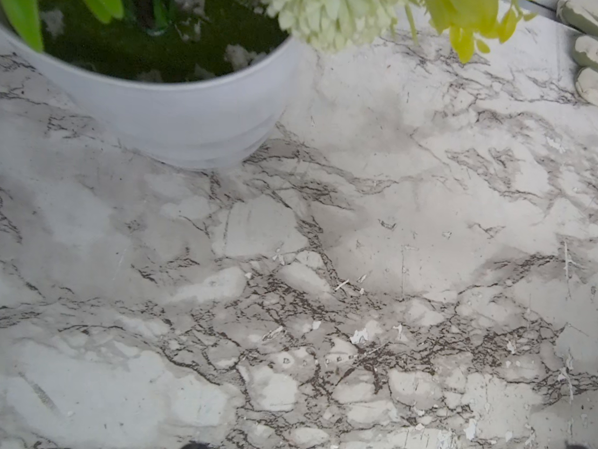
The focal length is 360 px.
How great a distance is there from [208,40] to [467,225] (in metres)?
0.207

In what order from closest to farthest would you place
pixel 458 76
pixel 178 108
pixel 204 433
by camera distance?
1. pixel 178 108
2. pixel 204 433
3. pixel 458 76

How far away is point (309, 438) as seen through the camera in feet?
0.728

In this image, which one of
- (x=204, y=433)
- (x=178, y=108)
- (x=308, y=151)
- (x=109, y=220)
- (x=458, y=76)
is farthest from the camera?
(x=458, y=76)

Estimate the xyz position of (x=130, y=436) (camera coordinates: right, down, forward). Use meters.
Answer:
(-0.090, 0.111, 0.219)

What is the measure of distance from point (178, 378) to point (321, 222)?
125mm

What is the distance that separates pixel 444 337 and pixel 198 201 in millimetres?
189

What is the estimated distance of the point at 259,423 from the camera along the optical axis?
223 millimetres

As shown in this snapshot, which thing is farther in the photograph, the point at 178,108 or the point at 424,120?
the point at 424,120

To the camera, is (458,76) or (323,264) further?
(458,76)

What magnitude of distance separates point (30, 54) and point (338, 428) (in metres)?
0.219

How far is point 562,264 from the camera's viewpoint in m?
0.266

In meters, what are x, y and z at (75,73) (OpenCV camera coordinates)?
(-0.070, -0.045, 0.142)

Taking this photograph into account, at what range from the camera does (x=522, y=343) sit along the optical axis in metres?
0.246

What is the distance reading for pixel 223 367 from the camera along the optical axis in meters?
0.230

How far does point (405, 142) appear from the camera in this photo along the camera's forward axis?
0.923ft

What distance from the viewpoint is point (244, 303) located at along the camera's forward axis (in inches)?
9.50

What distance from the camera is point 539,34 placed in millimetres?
326

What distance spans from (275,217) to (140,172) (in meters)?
0.085

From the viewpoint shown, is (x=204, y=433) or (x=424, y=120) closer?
(x=204, y=433)

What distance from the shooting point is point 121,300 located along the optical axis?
0.237 meters

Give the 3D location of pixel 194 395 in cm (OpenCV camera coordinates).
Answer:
(-5.9, 9.5, 22.5)

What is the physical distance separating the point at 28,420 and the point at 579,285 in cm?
38.0
